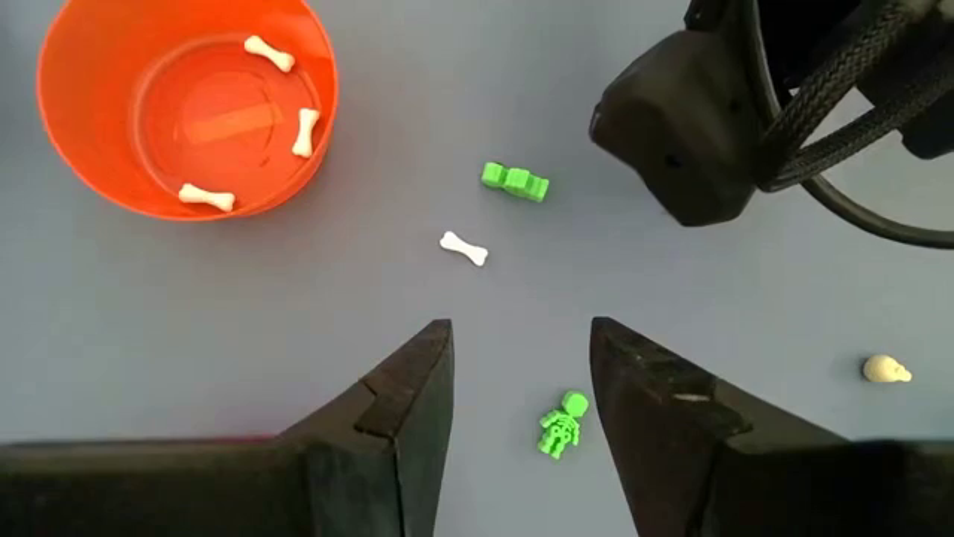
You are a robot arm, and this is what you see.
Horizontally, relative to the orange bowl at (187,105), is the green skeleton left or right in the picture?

right

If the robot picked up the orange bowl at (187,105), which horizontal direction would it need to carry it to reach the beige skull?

right

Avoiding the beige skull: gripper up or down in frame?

up

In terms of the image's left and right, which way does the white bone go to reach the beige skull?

right

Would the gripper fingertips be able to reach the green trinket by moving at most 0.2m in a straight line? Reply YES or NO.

YES.

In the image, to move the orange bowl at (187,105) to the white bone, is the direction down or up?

down

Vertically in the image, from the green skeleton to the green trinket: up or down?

up

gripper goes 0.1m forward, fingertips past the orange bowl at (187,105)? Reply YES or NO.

NO.

